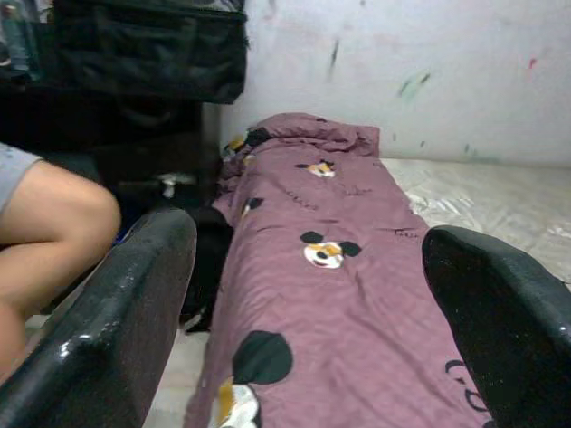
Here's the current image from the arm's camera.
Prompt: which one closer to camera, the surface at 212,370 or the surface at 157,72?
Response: the surface at 212,370

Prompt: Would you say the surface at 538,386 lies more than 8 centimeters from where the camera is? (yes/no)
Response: no

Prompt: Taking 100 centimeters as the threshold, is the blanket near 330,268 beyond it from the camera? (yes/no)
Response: no

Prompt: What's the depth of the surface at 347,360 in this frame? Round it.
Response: 54 centimeters

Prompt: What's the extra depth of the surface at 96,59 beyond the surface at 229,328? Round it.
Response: 22 centimeters

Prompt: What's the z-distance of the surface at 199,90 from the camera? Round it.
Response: 92 centimeters

